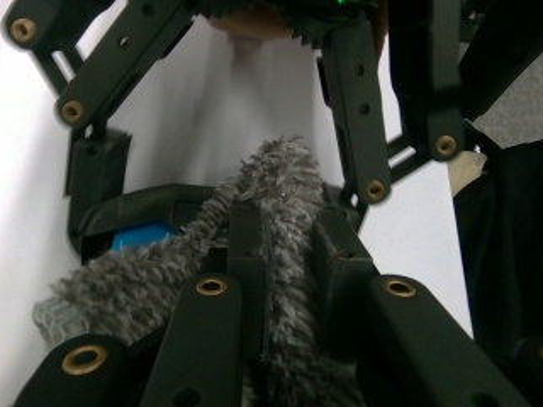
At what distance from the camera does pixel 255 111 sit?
163mm

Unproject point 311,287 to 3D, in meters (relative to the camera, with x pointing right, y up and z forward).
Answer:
(0.009, -0.018, 0.080)

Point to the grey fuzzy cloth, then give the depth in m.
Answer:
[275, 229], 0.085 m

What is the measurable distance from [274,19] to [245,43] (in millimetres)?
56

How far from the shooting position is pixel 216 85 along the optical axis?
0.538 ft

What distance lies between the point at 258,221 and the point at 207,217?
0.050 ft

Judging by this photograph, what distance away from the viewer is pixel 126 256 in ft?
0.290

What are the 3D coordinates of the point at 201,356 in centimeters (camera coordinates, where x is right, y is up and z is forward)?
(-1.0, -2.2, 5.2)

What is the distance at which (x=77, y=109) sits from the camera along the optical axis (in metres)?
0.098

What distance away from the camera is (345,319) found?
7.3 cm

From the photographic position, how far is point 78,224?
0.347 feet

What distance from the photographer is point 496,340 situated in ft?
0.715

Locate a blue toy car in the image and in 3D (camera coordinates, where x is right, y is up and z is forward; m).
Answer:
(139,236), at (-0.040, -0.010, 0.109)

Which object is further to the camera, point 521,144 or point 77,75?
point 521,144

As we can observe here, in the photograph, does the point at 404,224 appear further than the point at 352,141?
Yes

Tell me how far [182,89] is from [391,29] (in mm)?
94

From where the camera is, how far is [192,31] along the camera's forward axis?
6.77 inches

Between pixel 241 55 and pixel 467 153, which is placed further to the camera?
pixel 467 153
